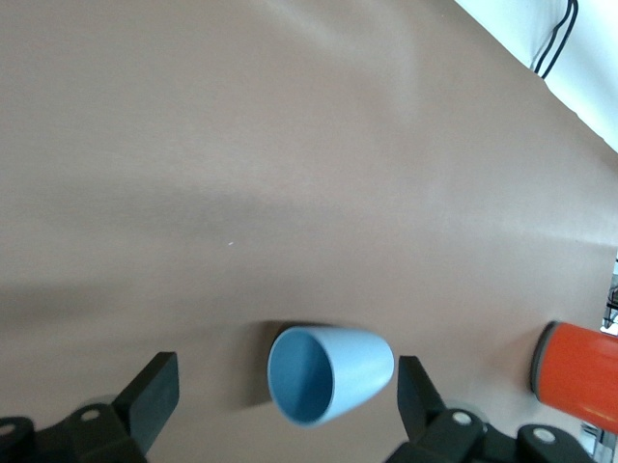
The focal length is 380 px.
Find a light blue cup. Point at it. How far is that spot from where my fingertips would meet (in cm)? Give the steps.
Where the fingertips would meet: pixel (288, 376), depth ≈ 16.4 cm
Light blue cup: pixel (338, 378), depth ≈ 28.5 cm
Forward = object depth - fingertip depth = 28.5 - 16.4 = 12.1 cm
Right of the fingertips ≈ 3.0 cm
Down from the fingertips ≈ 4.7 cm
Total distance = √(forward² + right² + down²) = √(12.1² + 3.0² + 4.7²) = 13.3 cm
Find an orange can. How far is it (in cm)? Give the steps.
Location: (574, 371)
Edges: (570, 414), (592, 331)
Size in pixels = √((592 - 570)² + (414 - 331)²) = 86 px
Real size ≈ 16.4 cm
Depth = focal length × real size / size in pixels = 380 × 16.4 / 86 = 72.5 cm
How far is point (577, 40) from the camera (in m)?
0.663
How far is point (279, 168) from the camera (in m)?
0.308
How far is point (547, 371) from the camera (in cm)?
71.0
